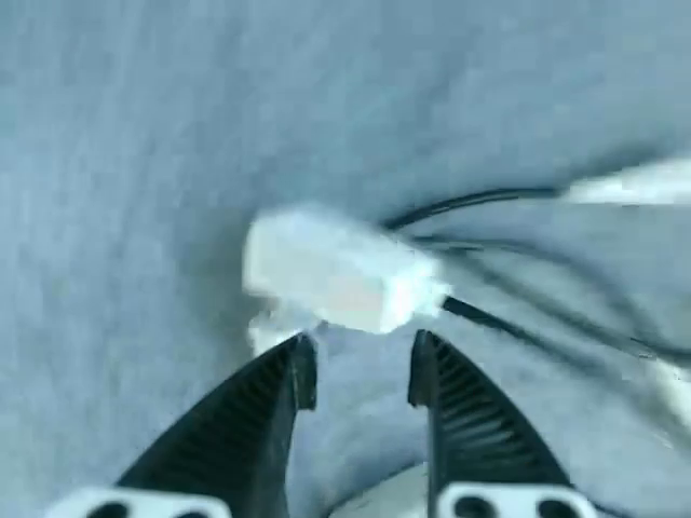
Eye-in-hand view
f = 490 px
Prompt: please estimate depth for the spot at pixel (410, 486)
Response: 19 cm

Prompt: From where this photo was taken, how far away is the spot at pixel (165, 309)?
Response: 16 cm

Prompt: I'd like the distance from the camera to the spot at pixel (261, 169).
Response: 15 cm

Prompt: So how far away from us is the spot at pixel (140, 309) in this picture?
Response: 16 cm

